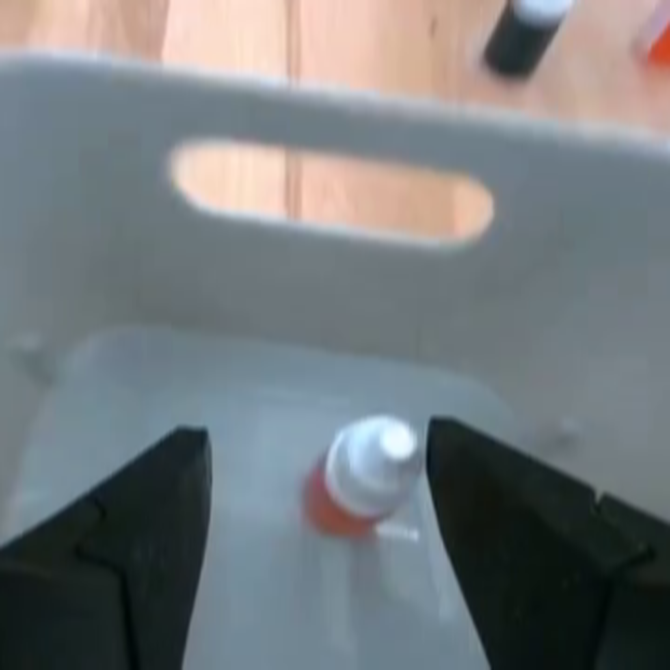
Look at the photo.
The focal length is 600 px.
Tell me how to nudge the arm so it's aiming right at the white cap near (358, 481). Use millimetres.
Needs 6 millimetres to the right and 3 millimetres down to point at the white cap near (358, 481).
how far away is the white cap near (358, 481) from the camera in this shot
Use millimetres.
I'd say 104 millimetres.
